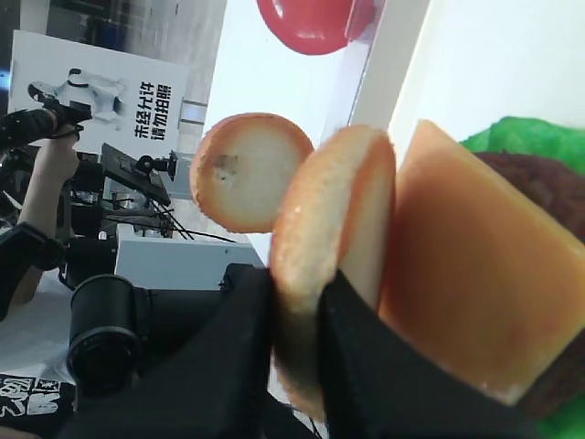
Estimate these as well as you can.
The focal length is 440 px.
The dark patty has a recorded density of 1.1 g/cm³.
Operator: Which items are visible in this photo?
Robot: The photo shows bun pieces, a cheese slice, a patty, lettuce, a rounded glossy piece, a sign with Chinese characters and parts of a gripper.
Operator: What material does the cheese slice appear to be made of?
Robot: It appears to be made of smooth moulded plastic or a similar toy material.
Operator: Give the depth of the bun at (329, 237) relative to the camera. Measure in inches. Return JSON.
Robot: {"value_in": 4.3}
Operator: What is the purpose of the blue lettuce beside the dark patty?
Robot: The lettuce is green, not blue.
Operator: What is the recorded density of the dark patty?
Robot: The recorded density of the dark patty is 1.1 g/cm³.
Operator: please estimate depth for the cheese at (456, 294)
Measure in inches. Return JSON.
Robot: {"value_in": 5.1}
